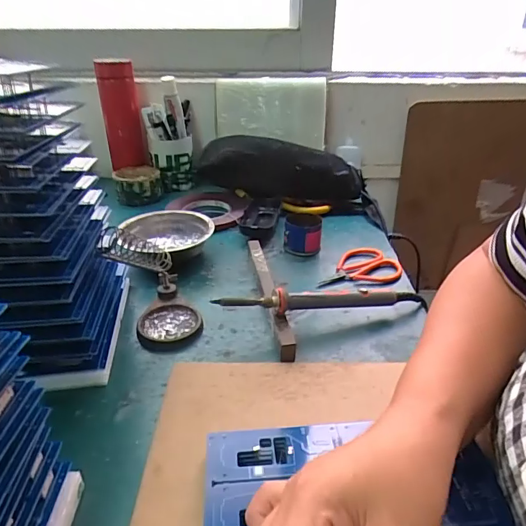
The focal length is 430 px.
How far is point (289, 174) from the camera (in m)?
0.670
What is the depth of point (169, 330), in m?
0.455
